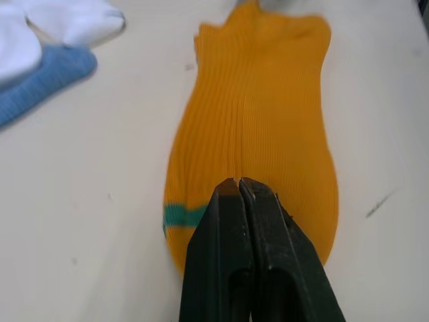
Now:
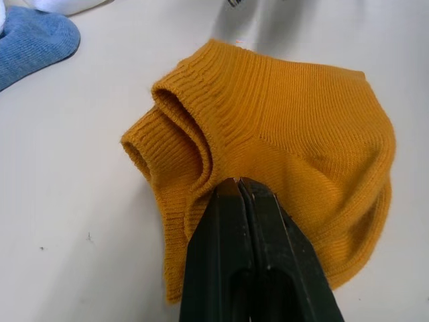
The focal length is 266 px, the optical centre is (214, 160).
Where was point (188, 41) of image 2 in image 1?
[180, 56]
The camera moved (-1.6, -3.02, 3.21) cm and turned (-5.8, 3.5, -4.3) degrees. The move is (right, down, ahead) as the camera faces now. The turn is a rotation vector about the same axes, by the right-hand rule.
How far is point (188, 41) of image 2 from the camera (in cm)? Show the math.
Same point in image 1: (180, 56)
Lens distortion: small
Corrected for the turn = (180, 56) rotated by (5.8, -3.5, 4.3) degrees = (171, 19)
Shift in y = 19 - 41 = -22 px
Pixels from centre = 19 - 160 = -141 px
Depth = (focal length * move down - pixels from centre * move ahead) / shift = (266 * (-3.02) - (-141) * 3.21) / (-22) = (-803.32 - (-452.61)) / (-22) = -350.71 / (-22) = 15.9 cm
